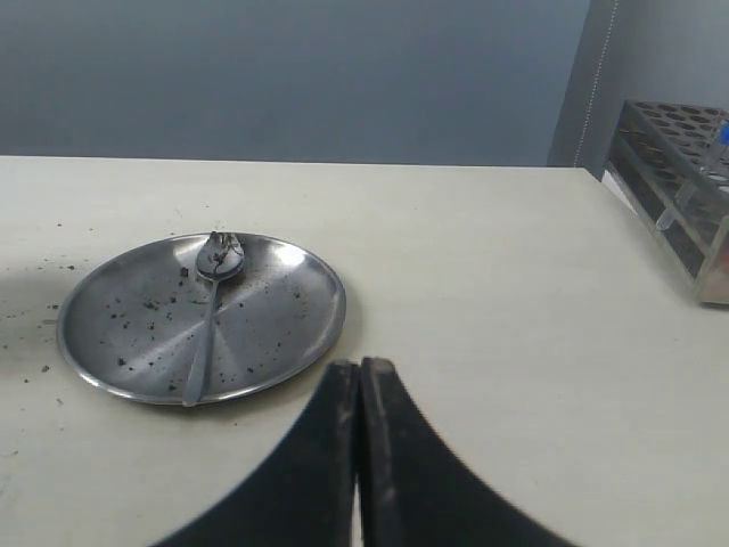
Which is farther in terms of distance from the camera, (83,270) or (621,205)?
(621,205)

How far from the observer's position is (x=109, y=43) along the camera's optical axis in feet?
2.756

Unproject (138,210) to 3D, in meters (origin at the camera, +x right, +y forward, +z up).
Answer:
(-0.224, 0.562, 0.040)

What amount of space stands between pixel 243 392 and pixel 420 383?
12.1 cm

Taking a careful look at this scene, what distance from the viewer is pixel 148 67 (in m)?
0.863

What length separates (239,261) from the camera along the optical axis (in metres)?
0.458

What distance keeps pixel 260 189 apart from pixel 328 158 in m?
0.370

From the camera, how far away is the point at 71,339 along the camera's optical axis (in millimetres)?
382

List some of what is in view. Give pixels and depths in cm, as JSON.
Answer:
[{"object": "spoon", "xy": [211, 308], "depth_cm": 42.6}, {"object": "test tube rack", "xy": [678, 194], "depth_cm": 53.6}, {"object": "steel plate", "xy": [272, 319], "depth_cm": 42.4}]

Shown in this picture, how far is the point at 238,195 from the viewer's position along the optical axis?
0.600 metres

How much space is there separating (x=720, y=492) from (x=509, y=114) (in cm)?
73.4

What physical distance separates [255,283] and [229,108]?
532 millimetres

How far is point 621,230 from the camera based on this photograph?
589 millimetres

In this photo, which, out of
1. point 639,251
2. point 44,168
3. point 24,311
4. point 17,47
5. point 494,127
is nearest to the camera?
point 24,311

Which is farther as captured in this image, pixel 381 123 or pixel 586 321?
pixel 381 123

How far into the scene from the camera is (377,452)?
0.268ft

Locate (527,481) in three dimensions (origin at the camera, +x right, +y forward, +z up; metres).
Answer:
(0.096, 0.330, -0.135)

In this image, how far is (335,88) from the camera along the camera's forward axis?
0.909m
